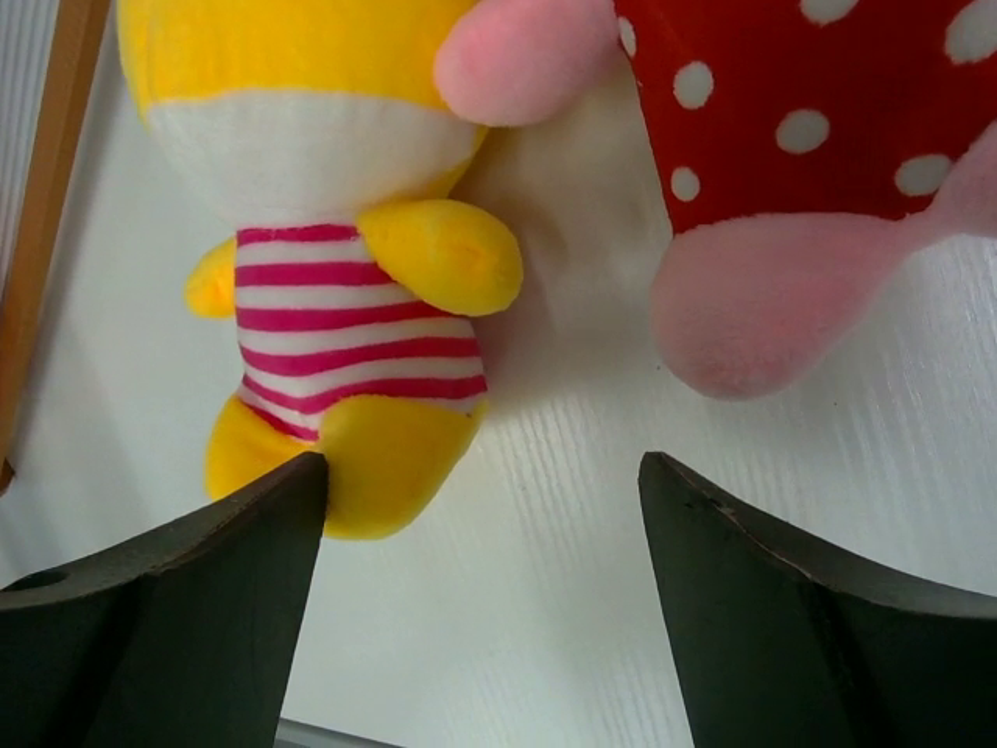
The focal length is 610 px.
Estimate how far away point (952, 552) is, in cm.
15.1
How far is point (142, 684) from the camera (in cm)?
7.0
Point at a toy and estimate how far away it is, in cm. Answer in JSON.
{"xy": [299, 109], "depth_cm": 13.2}
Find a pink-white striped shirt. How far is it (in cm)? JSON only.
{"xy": [331, 331], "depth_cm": 15.7}
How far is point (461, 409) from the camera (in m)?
0.167
